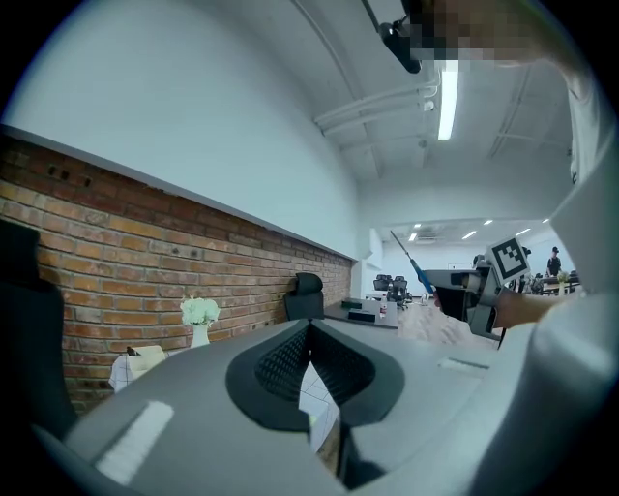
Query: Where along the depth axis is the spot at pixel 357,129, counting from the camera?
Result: 63.7in.
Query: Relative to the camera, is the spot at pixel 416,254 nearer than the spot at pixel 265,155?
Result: Nope.
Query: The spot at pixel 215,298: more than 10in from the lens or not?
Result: Yep.
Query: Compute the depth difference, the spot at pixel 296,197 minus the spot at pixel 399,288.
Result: -133.4in.
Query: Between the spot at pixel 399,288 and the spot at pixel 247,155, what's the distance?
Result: 212.9in.
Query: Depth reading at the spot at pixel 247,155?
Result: 25.5in.
